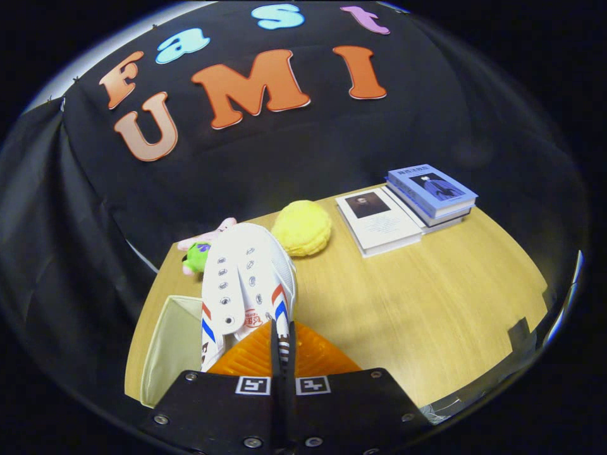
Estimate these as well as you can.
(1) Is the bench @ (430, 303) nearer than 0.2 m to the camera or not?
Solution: No
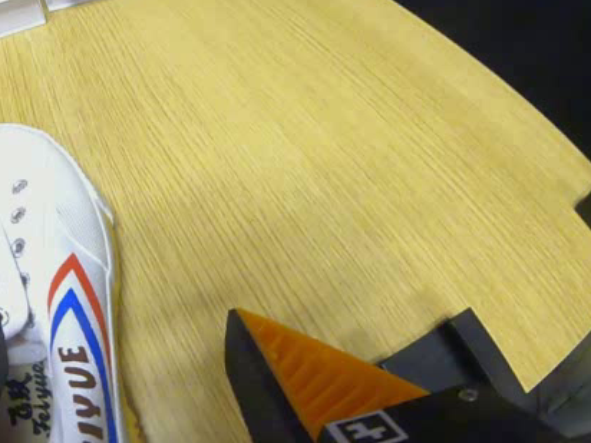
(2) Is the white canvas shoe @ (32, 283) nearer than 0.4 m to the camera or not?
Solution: Yes
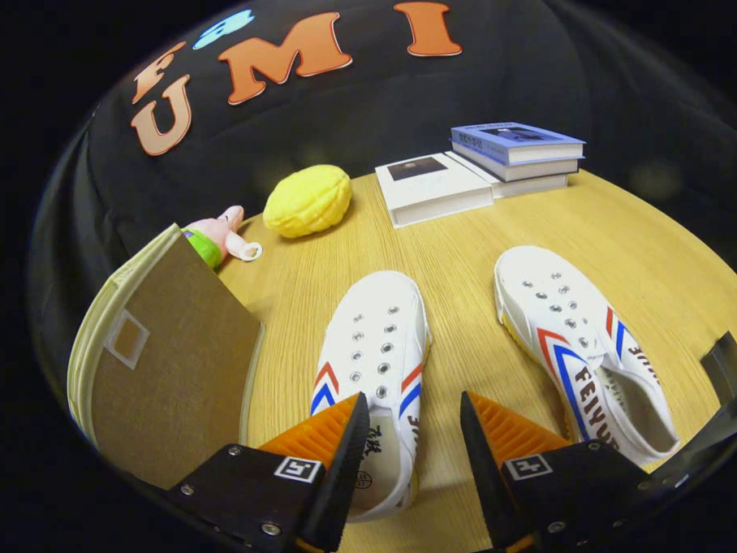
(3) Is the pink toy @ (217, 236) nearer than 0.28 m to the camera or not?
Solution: No
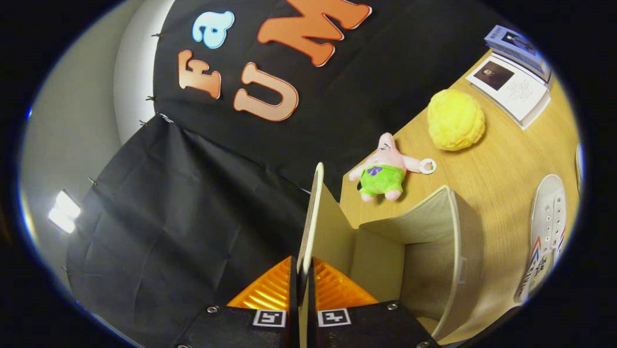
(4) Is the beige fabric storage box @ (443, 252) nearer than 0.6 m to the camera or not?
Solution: Yes
